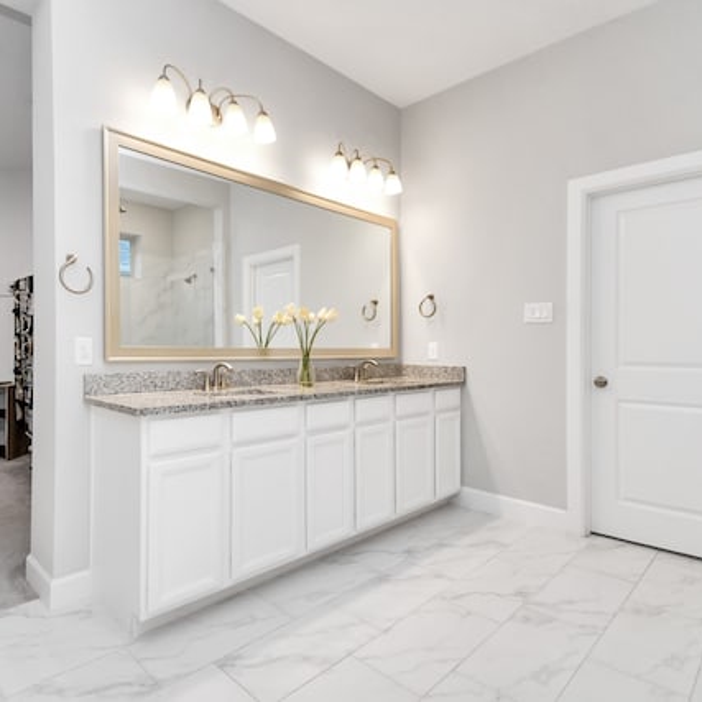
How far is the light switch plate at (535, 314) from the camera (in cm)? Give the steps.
Edges: (522, 313), (553, 313)
Physical size ≈ 18.5 cm
Size in pixels = 553 - 522 = 31 px
Focal length ≈ 510 px
Distance from the camera = focal length × physical size / size in pixels = 510 × 18.5 / 31 = 304.4 cm
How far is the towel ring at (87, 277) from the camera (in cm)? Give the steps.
Edges: (74, 253), (74, 295)
Physical size ≈ 17.4 cm
Size in pixels = 295 - 253 = 42 px
Distance from the camera = focal length × physical size / size in pixels = 510 × 17.4 / 42 = 211.3 cm
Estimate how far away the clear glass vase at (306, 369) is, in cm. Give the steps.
Edges: (305, 351), (305, 387)
Physical size ≈ 20.9 cm
Size in pixels = 387 - 351 = 36 px
Distance from the camera = focal length × physical size / size in pixels = 510 × 20.9 / 36 = 296.1 cm
